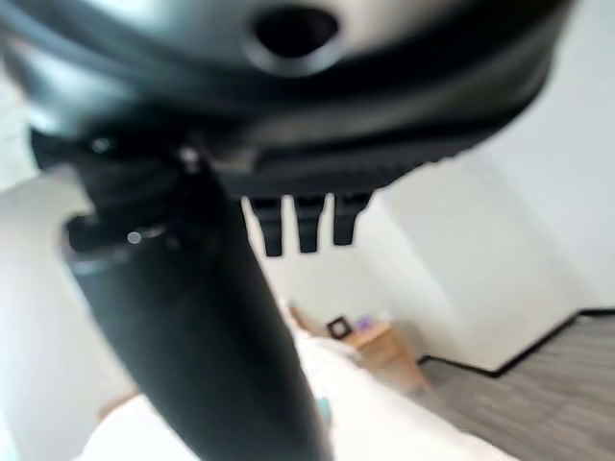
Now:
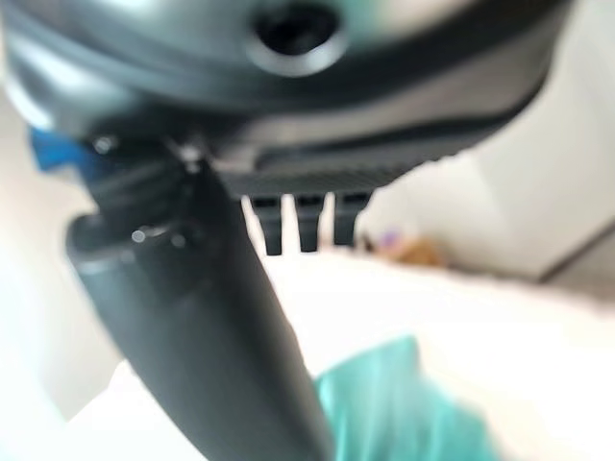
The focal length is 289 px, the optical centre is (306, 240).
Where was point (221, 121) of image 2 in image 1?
on the gripper
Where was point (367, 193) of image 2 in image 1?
on the gripper
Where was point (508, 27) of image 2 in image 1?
on the gripper
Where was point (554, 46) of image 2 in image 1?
on the gripper
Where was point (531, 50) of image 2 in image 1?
on the gripper
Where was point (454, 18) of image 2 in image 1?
on the gripper
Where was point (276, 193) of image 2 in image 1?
on the gripper
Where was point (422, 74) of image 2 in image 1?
on the gripper
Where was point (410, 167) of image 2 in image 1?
on the gripper
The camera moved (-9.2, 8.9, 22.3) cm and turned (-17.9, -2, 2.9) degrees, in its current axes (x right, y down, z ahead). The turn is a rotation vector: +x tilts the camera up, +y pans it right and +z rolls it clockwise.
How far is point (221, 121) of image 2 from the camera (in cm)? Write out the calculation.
Match in image 1: it moves with the camera, so can't triangulate
Depth: about 5.3 cm
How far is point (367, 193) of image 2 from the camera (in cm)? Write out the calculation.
Match in image 1: it moves with the camera, so can't triangulate
Depth: about 11.3 cm
